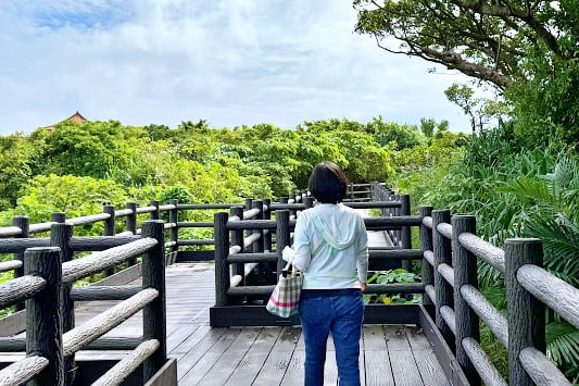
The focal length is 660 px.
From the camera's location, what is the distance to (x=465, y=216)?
12.1 feet

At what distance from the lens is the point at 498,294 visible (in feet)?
16.3

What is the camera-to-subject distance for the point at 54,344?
8.48 ft

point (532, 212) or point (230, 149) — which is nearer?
point (532, 212)

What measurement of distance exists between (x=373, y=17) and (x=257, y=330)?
1011 centimetres

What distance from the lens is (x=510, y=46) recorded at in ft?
44.6

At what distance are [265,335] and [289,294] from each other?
262 cm

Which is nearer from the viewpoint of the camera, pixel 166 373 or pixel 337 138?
pixel 166 373

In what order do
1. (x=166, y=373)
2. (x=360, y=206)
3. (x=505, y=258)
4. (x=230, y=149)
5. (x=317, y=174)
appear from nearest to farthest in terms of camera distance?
(x=505, y=258) < (x=317, y=174) < (x=166, y=373) < (x=360, y=206) < (x=230, y=149)

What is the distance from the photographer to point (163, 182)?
20377 mm

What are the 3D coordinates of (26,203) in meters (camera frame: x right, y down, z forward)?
(-5.25, 0.22, 13.41)

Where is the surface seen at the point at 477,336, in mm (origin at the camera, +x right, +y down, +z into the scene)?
(1047, 799, 3598)

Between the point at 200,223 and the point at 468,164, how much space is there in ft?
15.3

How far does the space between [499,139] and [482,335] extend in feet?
19.4

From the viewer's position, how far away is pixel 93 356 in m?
5.10

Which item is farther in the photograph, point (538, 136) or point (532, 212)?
point (538, 136)

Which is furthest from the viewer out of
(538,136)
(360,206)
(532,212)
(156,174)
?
(156,174)

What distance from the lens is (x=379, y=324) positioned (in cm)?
581

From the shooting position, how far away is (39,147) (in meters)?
24.6

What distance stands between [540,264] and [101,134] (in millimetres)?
22277

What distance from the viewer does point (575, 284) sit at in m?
4.35

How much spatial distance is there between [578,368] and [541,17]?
8.20 metres

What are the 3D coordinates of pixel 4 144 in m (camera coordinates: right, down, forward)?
(-10.77, -1.84, 25.55)
